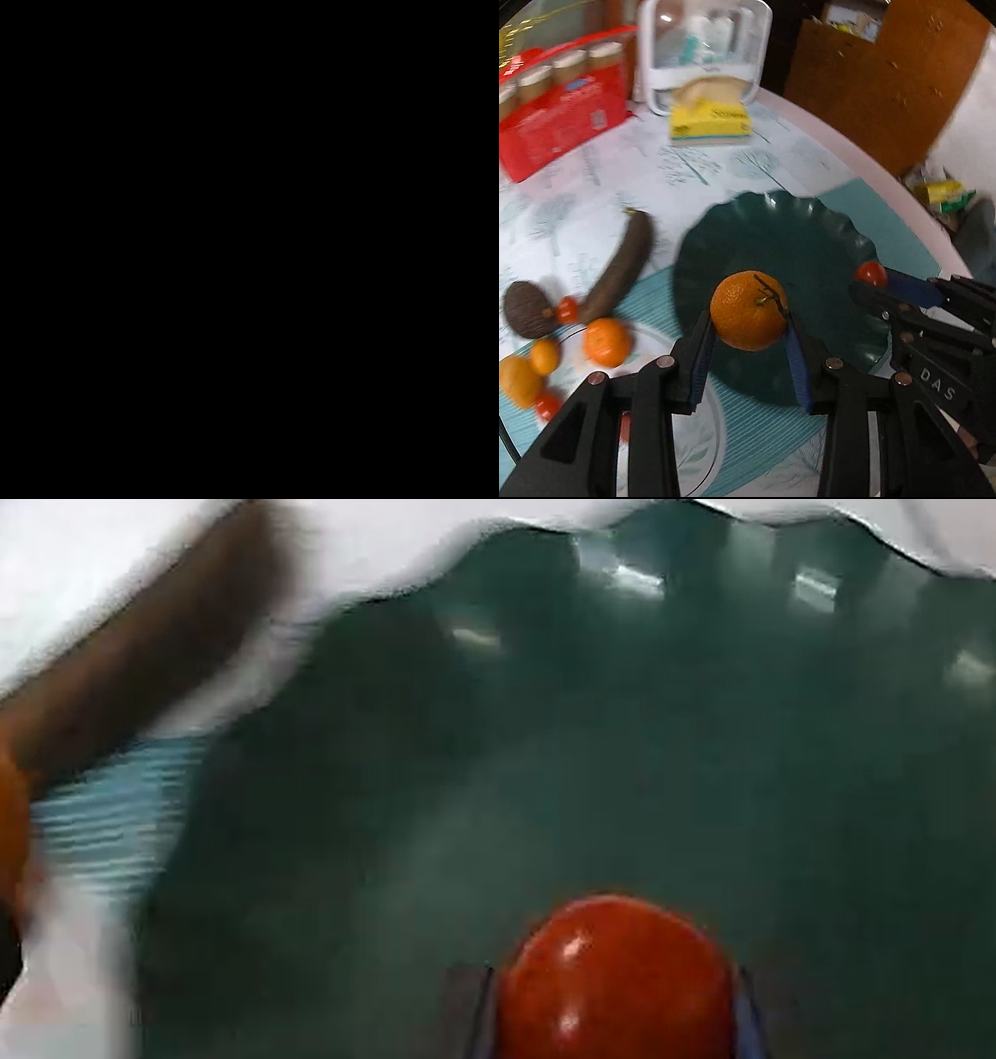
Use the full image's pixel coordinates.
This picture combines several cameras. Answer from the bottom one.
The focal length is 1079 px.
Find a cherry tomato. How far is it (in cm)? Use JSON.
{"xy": [620, 1013], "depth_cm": 10.7}
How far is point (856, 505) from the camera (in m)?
0.32
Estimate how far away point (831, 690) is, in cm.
26.5
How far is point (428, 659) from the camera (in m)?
0.27
